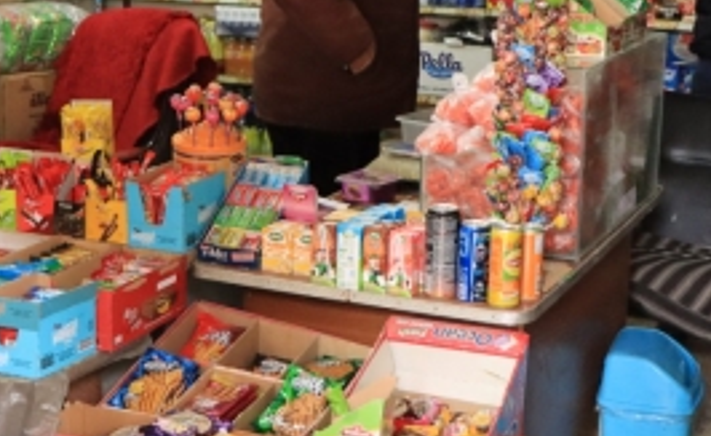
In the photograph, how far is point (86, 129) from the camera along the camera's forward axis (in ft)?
13.4

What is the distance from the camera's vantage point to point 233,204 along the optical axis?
379cm

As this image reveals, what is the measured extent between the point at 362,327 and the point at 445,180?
42 cm

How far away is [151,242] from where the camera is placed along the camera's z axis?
370cm

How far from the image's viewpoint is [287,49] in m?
4.76

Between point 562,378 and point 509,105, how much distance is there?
833 millimetres

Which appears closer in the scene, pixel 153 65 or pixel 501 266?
pixel 501 266

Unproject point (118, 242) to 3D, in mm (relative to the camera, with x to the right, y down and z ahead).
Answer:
(-594, 61, 3756)

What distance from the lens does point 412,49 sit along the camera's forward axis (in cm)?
489

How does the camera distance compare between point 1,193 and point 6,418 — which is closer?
point 6,418

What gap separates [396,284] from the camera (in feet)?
11.5

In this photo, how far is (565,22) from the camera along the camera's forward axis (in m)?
3.69

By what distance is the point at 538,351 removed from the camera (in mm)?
3697

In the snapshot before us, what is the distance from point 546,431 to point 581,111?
83 cm

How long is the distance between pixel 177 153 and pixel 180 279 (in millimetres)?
454

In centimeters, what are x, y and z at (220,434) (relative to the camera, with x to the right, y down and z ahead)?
(-29, 46, 318)

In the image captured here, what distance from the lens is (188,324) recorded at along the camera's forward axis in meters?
3.65

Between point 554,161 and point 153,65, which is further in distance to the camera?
point 153,65

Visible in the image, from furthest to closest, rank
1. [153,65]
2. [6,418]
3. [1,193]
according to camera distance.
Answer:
[153,65]
[1,193]
[6,418]

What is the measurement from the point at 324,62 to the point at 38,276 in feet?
5.31

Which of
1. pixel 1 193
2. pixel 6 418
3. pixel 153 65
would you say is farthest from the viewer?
pixel 153 65

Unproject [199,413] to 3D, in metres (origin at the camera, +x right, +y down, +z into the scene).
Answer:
(-0.34, 0.43, 3.29)

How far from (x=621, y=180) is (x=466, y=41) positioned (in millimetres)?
2601
